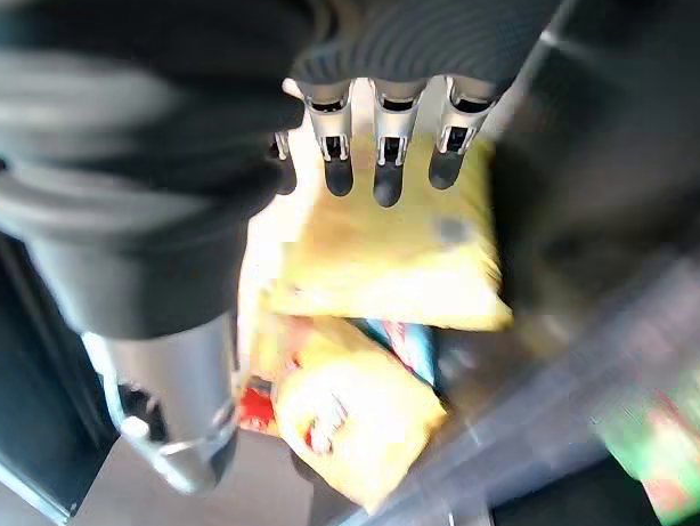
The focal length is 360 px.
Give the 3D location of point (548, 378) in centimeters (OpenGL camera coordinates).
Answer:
(11.3, -6.6, -20.9)

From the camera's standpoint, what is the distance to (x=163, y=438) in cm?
7.2

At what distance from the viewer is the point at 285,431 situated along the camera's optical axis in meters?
0.383

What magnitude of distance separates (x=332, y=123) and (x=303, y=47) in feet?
0.320

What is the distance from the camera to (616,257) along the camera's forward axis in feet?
0.725

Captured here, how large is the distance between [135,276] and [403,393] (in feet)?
1.142

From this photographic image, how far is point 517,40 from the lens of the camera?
81 millimetres

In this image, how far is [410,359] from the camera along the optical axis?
1.307ft

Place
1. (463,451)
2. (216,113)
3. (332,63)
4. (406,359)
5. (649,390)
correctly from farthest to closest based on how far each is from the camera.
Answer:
(406,359), (463,451), (649,390), (332,63), (216,113)

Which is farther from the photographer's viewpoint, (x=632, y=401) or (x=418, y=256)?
(x=418, y=256)

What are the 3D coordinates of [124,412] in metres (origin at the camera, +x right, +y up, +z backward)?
(-0.044, -0.029, -0.068)

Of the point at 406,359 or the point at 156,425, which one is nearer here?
the point at 156,425

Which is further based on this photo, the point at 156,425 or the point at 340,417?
the point at 340,417

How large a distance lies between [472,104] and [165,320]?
4.26 inches

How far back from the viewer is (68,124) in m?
0.043

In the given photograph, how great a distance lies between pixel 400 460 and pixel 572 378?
19.4cm

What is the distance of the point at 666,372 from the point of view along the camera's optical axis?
0.176 m

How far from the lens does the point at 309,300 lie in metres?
0.339

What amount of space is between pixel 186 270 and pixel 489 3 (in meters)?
0.074

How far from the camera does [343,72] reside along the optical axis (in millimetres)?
81

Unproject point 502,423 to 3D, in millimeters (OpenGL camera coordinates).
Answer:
(98, -104, -233)

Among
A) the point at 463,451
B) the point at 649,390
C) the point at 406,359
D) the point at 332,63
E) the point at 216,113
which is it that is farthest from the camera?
the point at 406,359

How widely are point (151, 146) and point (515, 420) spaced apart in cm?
25.0
